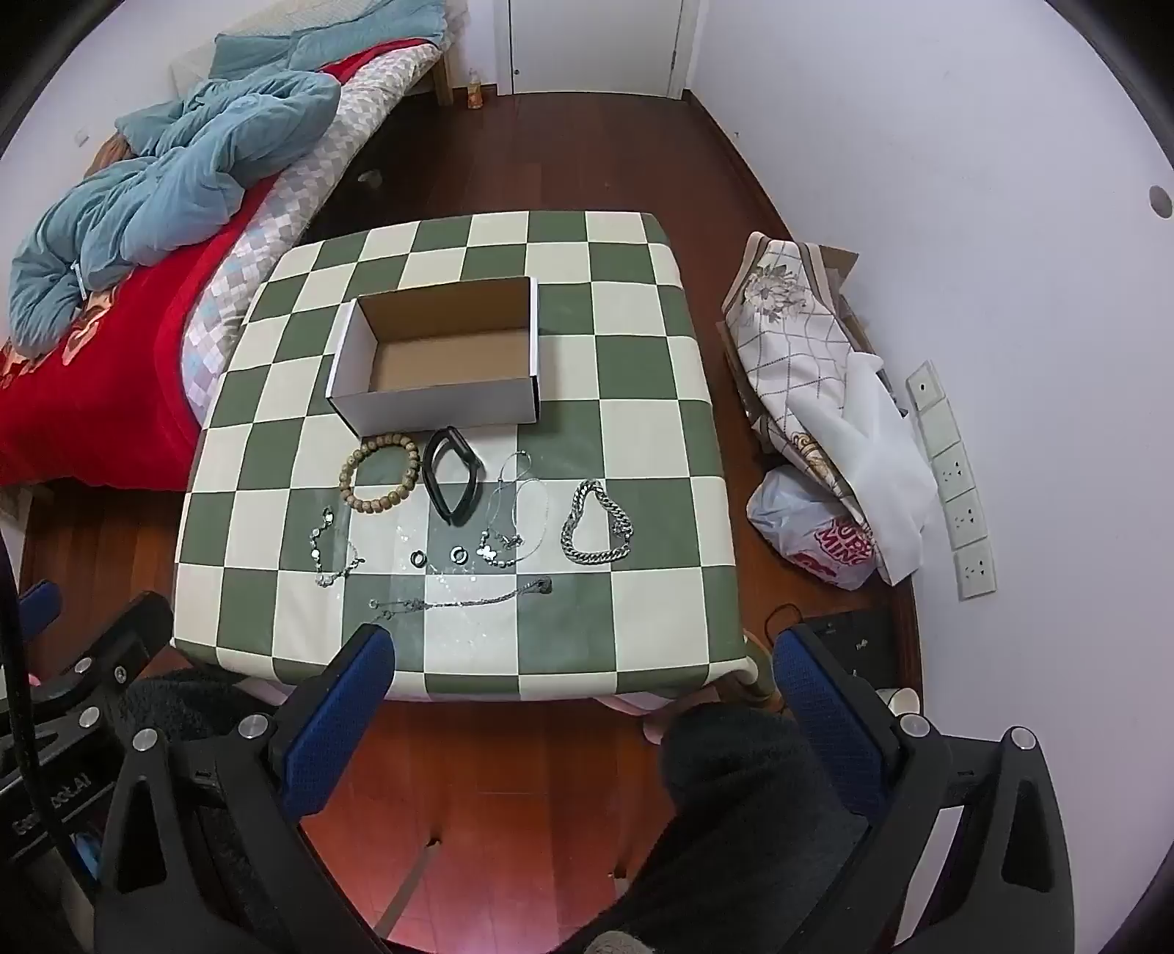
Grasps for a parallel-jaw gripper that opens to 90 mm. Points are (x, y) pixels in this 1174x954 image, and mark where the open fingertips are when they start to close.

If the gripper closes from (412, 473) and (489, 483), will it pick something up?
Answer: Yes

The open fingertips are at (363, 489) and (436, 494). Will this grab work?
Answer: No

